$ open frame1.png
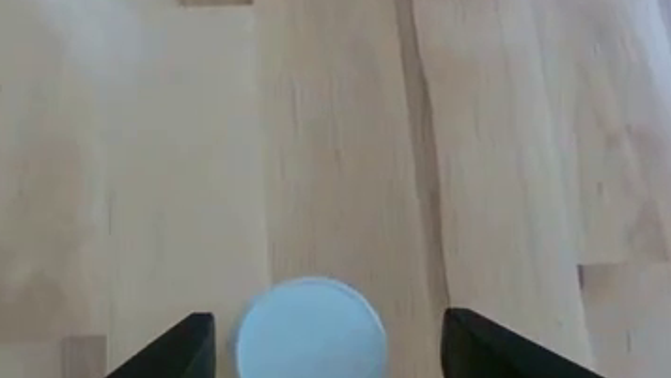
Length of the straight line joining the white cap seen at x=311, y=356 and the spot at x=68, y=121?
11.0 centimetres.

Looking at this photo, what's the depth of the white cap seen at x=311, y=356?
10.0 centimetres.

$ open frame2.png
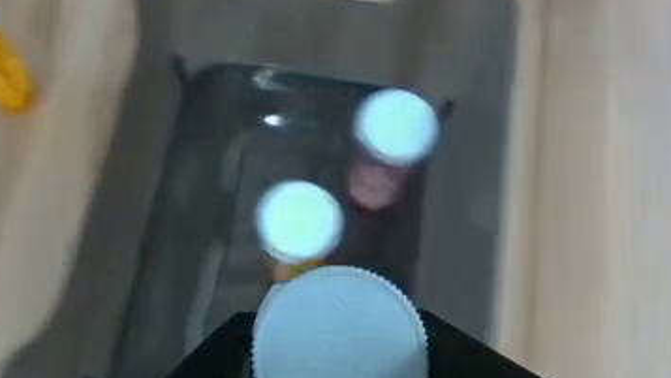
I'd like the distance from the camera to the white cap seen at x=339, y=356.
8.9 centimetres.

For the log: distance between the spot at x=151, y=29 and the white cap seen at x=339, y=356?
20.0 centimetres.

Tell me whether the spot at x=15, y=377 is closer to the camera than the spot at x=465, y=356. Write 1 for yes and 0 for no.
0

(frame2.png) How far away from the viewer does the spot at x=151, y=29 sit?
25.1 centimetres.

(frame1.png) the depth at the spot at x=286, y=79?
18.4 centimetres.

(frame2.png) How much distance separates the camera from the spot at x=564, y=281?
27.4 centimetres.

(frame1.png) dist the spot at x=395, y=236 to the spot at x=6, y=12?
13.2 centimetres.

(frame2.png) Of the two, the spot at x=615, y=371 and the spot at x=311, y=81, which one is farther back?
The spot at x=311, y=81.

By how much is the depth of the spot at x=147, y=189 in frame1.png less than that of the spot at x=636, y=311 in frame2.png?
10.4 centimetres.

